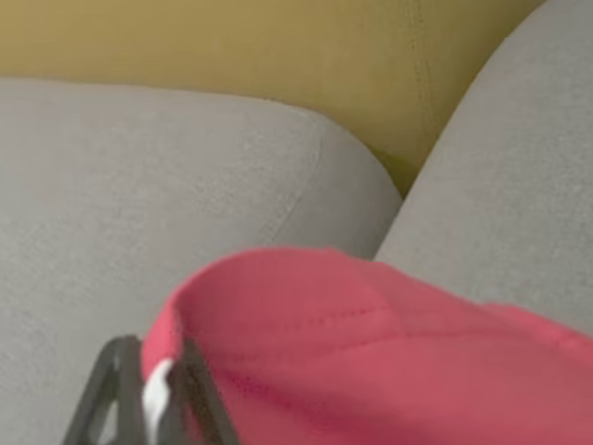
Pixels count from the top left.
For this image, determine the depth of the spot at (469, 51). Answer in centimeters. It's 59.8 centimeters away.
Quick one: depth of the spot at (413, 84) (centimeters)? Maybe 59.1 centimeters.
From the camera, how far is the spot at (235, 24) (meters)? Roughly 0.592 meters.
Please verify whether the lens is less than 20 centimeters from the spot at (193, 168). no
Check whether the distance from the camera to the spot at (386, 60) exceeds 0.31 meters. yes
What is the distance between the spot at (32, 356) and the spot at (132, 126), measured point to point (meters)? 0.230 meters
